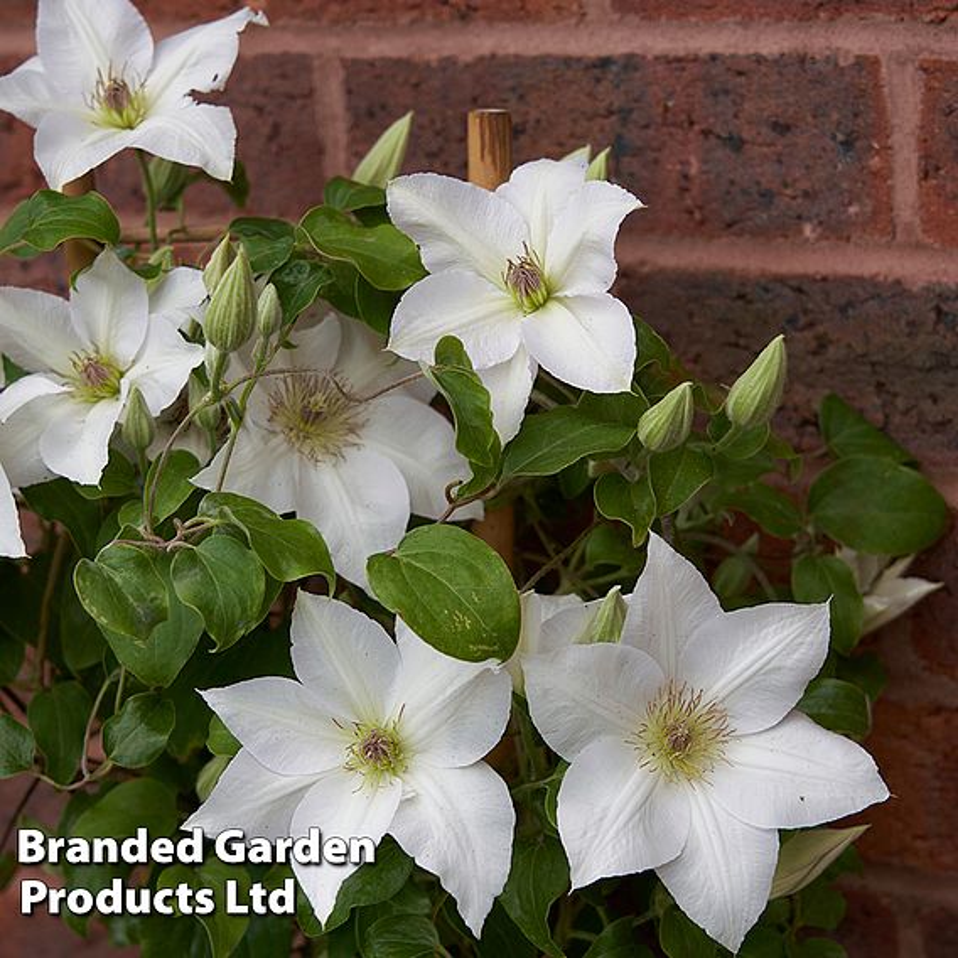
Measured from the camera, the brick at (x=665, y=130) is 0.927 metres away.
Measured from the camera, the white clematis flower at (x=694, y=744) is 0.787 metres away.
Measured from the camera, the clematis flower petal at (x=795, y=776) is 0.777 metres away.
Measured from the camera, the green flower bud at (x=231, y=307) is 0.776 metres away.
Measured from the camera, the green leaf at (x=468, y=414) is 0.774 metres away.
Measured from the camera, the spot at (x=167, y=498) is 0.807 metres away.
